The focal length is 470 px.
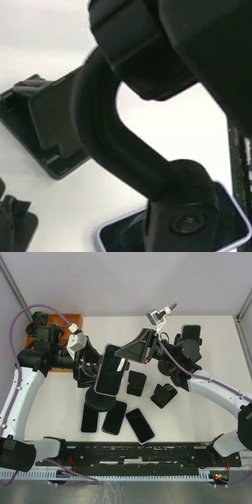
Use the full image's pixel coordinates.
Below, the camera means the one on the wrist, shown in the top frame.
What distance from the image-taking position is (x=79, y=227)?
18.36 inches

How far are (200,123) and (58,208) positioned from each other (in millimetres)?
194

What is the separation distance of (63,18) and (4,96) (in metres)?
0.157

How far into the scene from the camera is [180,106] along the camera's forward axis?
0.564m

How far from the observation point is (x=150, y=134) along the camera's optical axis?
53.7 centimetres

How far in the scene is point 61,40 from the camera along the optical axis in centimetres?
59.5

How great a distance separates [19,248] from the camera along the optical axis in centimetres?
43.9

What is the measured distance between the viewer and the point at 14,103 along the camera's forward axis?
1.695 ft

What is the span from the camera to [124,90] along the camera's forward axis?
1.876 ft

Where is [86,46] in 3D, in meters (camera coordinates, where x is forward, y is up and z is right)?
(0.595, 0.097, -0.047)

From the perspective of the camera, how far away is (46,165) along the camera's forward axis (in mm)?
483

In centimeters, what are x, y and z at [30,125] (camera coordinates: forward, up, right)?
(51.0, 0.0, -10.1)

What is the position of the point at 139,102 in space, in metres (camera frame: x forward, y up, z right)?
(0.561, 0.027, 0.017)

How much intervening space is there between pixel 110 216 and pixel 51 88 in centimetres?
14.3

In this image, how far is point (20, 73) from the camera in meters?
0.560
